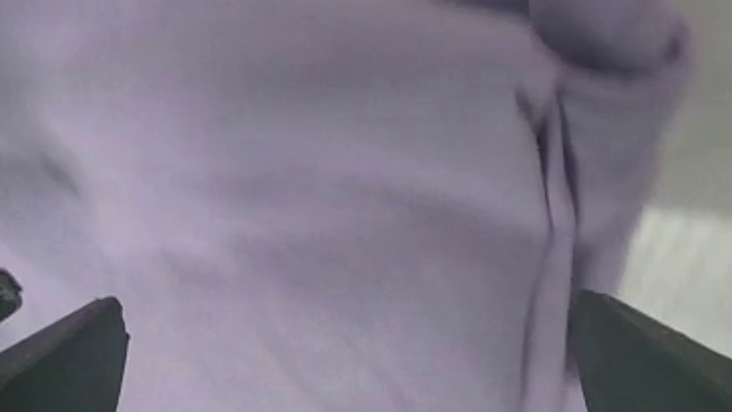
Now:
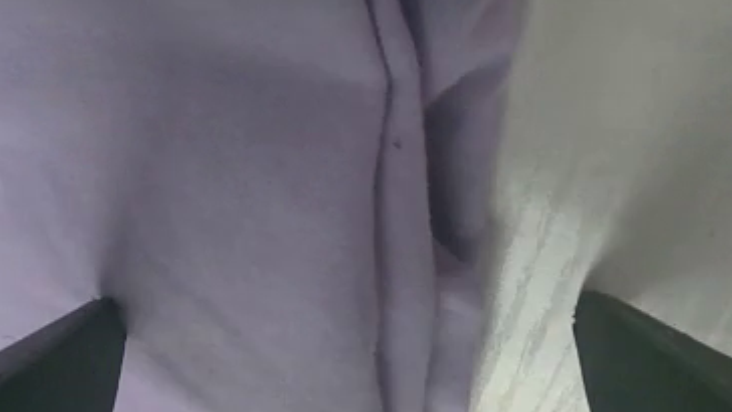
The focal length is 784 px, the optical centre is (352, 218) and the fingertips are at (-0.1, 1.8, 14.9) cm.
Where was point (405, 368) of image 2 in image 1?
out of view
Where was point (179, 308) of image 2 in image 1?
[359, 375]
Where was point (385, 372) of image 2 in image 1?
out of view
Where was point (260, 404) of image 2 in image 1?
out of view
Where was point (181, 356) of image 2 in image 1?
out of view
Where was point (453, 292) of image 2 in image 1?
[573, 386]
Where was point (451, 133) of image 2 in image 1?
[589, 264]
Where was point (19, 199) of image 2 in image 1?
[248, 275]
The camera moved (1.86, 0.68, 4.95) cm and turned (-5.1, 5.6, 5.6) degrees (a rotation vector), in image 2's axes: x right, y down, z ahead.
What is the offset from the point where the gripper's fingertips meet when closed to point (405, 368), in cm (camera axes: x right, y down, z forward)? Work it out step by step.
Match in image 1: out of view, so can't triangulate
Depth by eye: about 14.4 cm
Right of the camera = (x - centre x) * depth / focal length = (405 - 352) * 14.4 / 784 = 1.0 cm
Down from the camera = (y - centre y) * depth / focal length = (368 - 218) * 14.4 / 784 = 2.8 cm
Offset = (right, down, depth) - fingertips = (1.0, 2.8, 14.4) - (-0.1, 1.8, 14.9) = (1.1, 1.0, -0.5) cm
Between the fingers? yes
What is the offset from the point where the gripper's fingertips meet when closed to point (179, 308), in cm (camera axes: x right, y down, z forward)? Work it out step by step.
Match in image 1: (359, 375)
Lens distortion: small
With the camera's turn undone = (359, 375) rotated by (5.1, -5.6, -5.6) degrees = (294, 306)
Shift in x = 294 - 179 = 115 px
Pixels from centre = 294 - 352 = -58 px
Depth = (focal length * move right - pixels from centre * move ahead) / shift = (784 * 1.86 - (-58) * 4.95) / 115 = (1458.24 - (-287.1)) / 115 = 1745.34 / 115 = 15.2 cm
Right of the camera = (x - centre x) * depth / focal length = (179 - 352) * 15.2 / 784 = -3.4 cm
Down from the camera = (y - centre y) * depth / focal length = (308 - 218) * 15.2 / 784 = 1.7 cm
Offset = (right, down, depth) - fingertips = (-3.4, 1.7, 15.2) - (-0.1, 1.8, 14.9) = (-3.3, -0.1, 0.3) cm
Between the fingers? maybe
